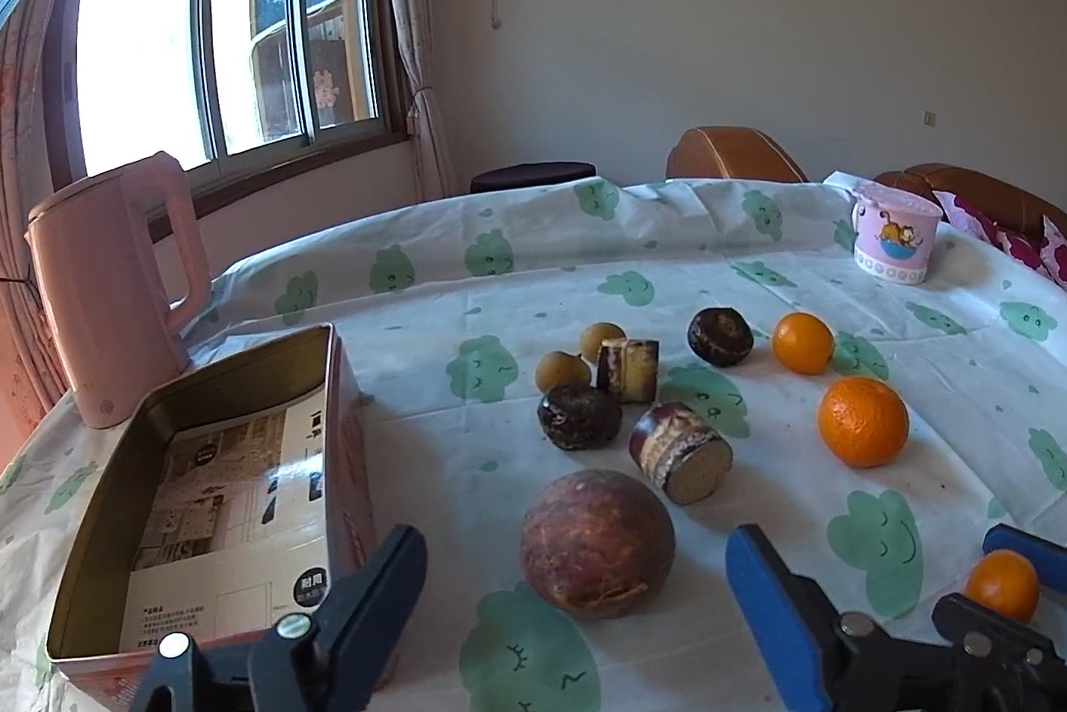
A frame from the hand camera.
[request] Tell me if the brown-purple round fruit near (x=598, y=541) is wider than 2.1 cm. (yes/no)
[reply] Yes
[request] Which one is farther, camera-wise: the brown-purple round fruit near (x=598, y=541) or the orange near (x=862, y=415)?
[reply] The orange
